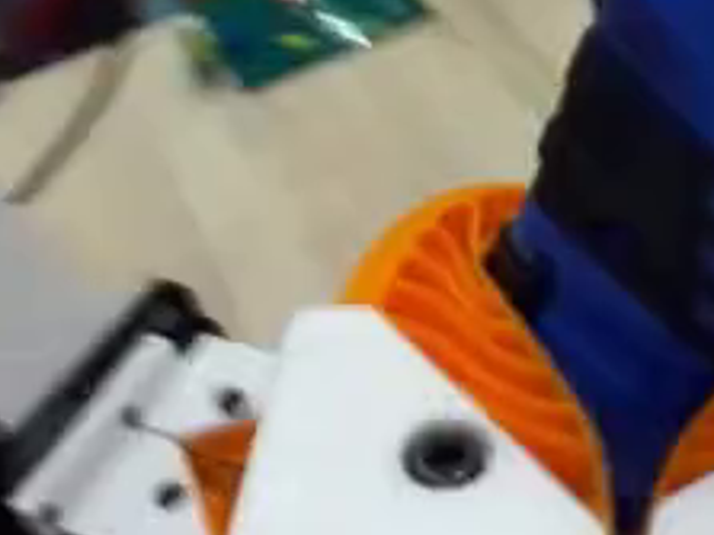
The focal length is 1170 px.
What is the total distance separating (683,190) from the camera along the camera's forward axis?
6.46 inches

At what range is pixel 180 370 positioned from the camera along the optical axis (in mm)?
442

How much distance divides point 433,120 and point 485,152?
0.058 metres

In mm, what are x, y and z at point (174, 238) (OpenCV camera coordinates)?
(-116, -21, 811)

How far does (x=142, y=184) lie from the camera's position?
867 millimetres

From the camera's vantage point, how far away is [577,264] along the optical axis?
174 millimetres

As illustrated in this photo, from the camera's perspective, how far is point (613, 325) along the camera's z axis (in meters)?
0.172

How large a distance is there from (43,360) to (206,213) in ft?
1.319

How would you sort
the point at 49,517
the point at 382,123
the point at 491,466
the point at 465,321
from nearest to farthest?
the point at 491,466 < the point at 465,321 < the point at 49,517 < the point at 382,123

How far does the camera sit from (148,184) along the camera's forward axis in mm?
865

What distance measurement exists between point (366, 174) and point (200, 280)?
0.425ft

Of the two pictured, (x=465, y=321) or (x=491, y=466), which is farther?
(x=465, y=321)

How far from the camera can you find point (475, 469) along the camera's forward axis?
0.469ft

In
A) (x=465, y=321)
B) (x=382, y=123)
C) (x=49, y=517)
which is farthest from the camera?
(x=382, y=123)

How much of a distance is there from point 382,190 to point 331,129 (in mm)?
91

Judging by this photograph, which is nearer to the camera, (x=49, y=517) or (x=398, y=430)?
(x=398, y=430)

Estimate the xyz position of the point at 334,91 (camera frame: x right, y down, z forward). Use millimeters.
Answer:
(-16, -133, 895)

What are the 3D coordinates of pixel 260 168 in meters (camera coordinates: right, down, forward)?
(-0.065, -0.070, 0.845)

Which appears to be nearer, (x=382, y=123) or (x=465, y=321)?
(x=465, y=321)

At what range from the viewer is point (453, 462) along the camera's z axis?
14.4 centimetres

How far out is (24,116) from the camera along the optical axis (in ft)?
3.179

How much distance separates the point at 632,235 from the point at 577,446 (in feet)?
0.110
